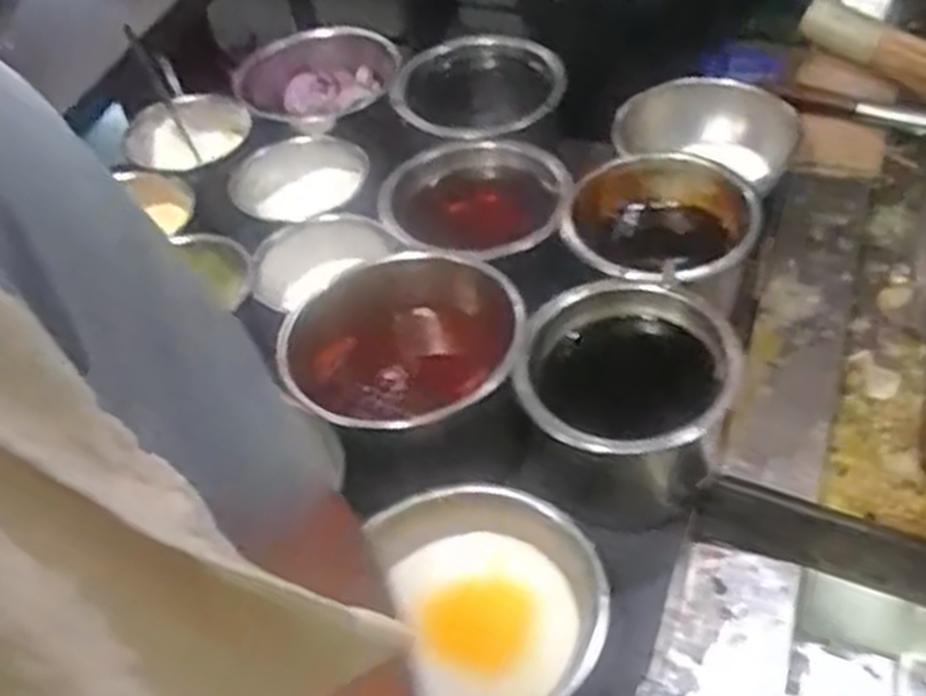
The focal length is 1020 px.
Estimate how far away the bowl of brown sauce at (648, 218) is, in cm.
84.1
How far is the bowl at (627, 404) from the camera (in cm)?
74.6
